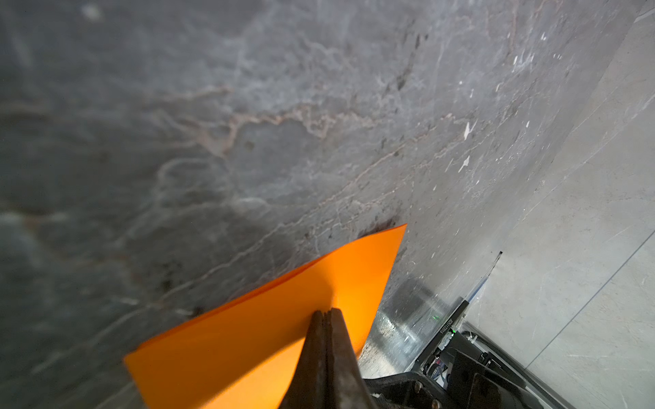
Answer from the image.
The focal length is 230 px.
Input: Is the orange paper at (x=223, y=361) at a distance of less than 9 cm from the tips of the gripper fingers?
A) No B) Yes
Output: B
